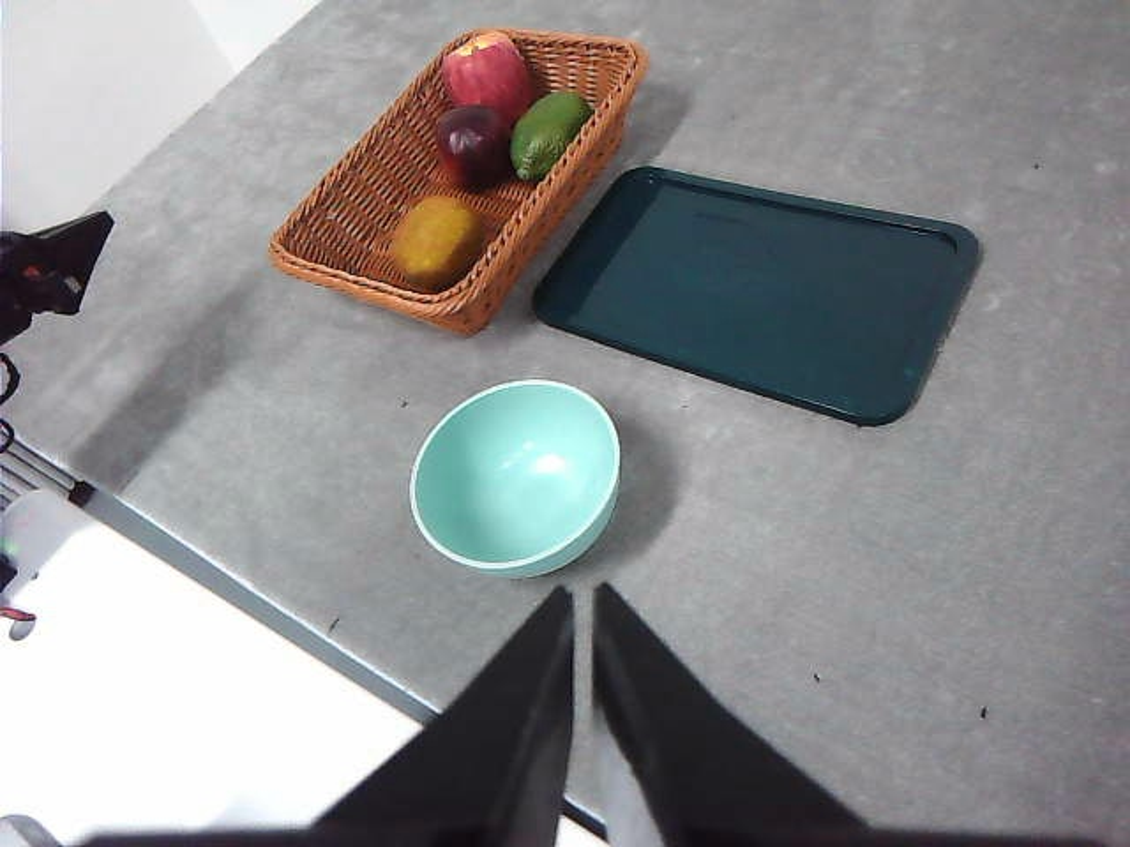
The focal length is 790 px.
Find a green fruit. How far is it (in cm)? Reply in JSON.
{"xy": [549, 134], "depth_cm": 59.3}
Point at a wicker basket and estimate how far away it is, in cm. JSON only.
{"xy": [345, 205], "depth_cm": 62.6}
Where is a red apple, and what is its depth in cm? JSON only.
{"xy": [489, 74], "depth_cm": 62.9}
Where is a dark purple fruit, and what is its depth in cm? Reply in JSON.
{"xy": [472, 138], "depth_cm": 60.4}
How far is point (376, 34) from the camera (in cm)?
85.6
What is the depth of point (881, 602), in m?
0.405
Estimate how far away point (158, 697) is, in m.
0.475
